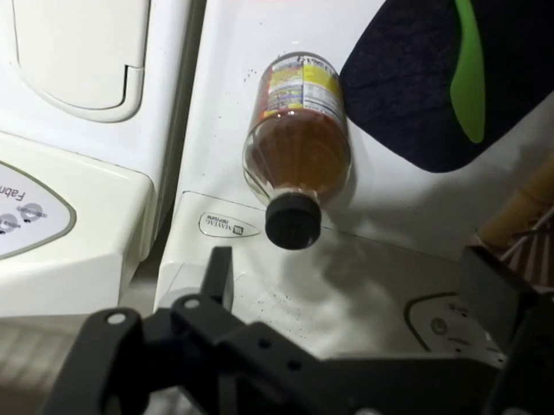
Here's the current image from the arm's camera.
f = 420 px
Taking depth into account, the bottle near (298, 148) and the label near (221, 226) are 8.1 inches apart.
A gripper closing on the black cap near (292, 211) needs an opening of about 1.2 inches.
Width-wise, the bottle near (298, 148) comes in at 2.7 inches.
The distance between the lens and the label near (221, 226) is 17.5 inches.
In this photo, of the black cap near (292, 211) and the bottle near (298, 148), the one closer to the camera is the black cap.
